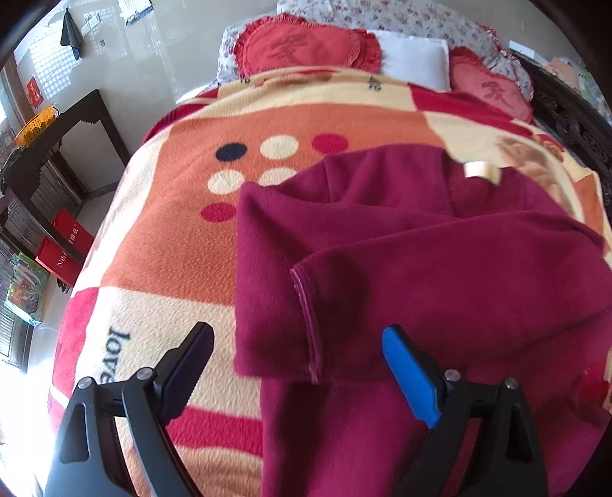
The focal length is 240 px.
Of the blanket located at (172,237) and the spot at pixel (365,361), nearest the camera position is the spot at pixel (365,361).
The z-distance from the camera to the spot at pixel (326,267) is 14.0 centimeters.
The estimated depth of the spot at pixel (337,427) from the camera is 11.0 centimeters.
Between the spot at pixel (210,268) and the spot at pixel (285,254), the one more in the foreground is the spot at pixel (285,254).
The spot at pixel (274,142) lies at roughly 21.8 centimeters from the camera.
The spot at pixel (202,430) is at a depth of 11.8 centimeters.
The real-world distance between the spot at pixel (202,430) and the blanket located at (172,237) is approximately 16.0 centimeters.
